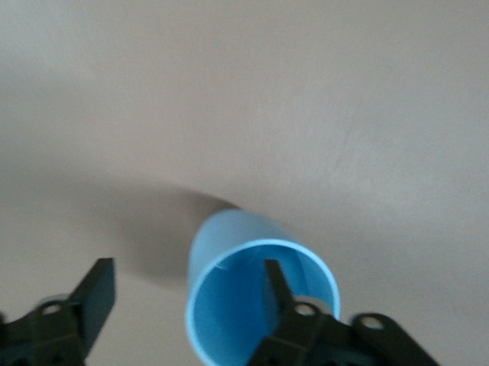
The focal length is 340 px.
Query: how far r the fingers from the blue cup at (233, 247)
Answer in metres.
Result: 0.033
